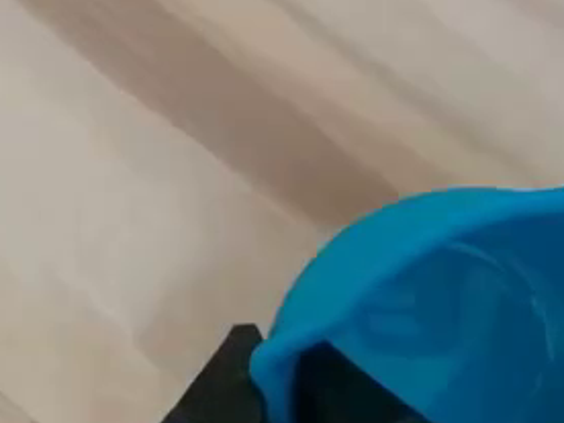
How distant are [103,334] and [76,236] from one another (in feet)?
0.113

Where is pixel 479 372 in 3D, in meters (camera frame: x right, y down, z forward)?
(0.044, 0.036, 0.152)

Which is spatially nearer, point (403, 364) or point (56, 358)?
point (403, 364)

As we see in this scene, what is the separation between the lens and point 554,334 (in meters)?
0.149

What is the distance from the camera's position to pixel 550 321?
0.490 ft

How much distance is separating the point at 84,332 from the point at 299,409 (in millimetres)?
153

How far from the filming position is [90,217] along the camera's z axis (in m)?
0.217

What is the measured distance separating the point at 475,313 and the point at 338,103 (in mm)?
83

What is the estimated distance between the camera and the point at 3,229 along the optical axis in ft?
0.720

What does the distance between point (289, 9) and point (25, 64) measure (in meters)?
0.089

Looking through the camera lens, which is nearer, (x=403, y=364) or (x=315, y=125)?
(x=403, y=364)

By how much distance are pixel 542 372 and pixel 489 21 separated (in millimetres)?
104

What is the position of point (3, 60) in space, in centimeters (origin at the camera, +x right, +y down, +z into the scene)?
(-9.4, -5.1, 21.6)

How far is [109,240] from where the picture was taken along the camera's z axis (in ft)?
0.711

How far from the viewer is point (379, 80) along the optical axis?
0.206 metres

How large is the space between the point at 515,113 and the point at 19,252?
165 mm

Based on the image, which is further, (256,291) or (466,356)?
(256,291)

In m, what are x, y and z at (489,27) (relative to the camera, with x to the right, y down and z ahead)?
(0.060, -0.054, 0.202)

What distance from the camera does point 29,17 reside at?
8.42 inches

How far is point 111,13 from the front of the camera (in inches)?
8.32

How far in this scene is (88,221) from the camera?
217 mm
